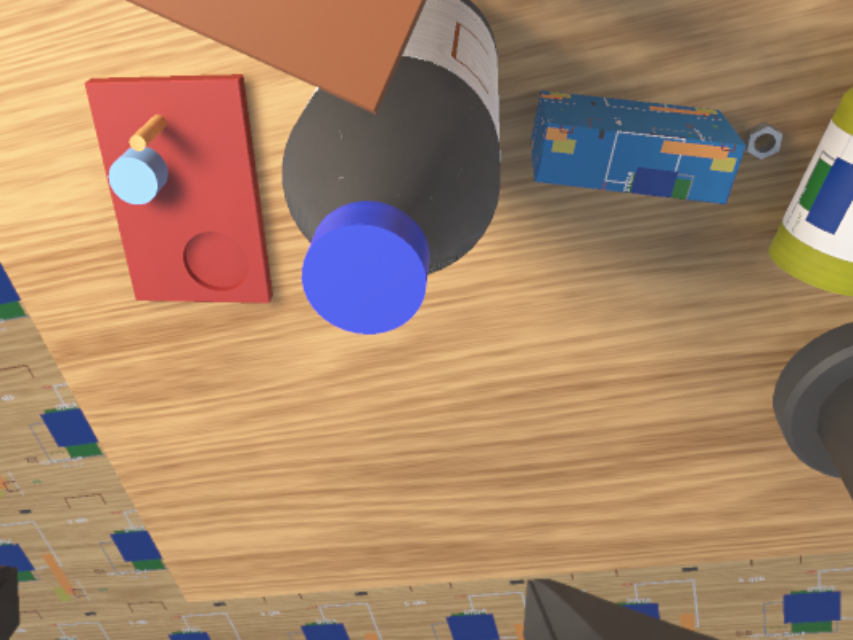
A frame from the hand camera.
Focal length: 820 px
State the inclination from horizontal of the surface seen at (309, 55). 0°
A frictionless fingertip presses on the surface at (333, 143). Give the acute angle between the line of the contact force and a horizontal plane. 27°
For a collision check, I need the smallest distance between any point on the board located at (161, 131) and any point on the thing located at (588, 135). 13.0 centimeters
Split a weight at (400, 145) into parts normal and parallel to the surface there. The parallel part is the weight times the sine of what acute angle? 63°
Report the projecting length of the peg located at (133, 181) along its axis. 1.5 centimeters
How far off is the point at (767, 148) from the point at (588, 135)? 9.3 centimeters
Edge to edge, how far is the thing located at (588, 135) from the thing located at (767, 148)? 1.4 centimeters
